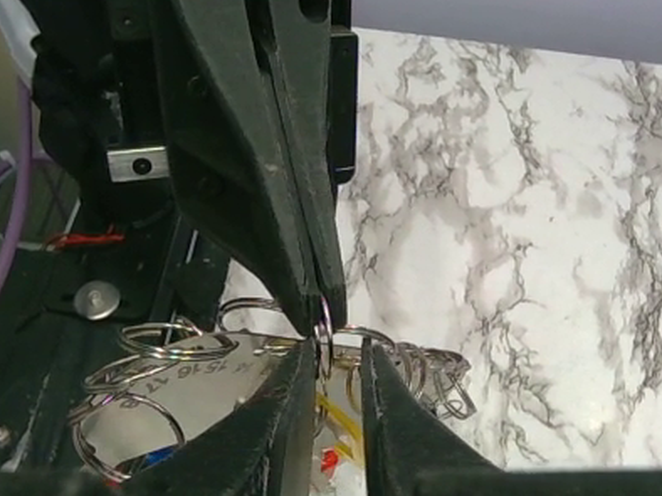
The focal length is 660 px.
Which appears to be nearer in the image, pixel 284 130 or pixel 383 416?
pixel 383 416

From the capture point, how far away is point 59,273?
0.456m

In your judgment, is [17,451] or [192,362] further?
[17,451]

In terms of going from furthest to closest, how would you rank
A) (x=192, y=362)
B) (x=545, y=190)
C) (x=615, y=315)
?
1. (x=545, y=190)
2. (x=615, y=315)
3. (x=192, y=362)

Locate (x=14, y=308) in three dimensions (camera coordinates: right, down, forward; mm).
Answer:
(-208, 40, 441)

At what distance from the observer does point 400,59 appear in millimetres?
623

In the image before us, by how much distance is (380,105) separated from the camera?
0.584 m

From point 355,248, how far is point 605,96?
0.986 ft

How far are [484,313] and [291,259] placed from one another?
331mm

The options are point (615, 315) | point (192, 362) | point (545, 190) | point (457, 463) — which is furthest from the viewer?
point (545, 190)

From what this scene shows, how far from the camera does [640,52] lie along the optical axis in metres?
0.671

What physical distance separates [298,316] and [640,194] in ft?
1.531

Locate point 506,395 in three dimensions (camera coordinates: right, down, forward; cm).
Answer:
(11.4, 9.6, 42.0)

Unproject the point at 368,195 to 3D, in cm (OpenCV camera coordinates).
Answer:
(3.0, -4.0, 51.9)

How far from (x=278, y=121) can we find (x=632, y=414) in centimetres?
35.8

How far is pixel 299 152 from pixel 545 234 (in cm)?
38.7

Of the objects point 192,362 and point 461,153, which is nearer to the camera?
point 192,362

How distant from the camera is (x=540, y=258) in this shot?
1.607 feet

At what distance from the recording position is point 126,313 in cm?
44.0

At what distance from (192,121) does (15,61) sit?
0.254 metres

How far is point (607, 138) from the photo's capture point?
1.878 ft

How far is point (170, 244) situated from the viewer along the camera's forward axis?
1.571ft

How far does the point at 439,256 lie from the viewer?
0.487m
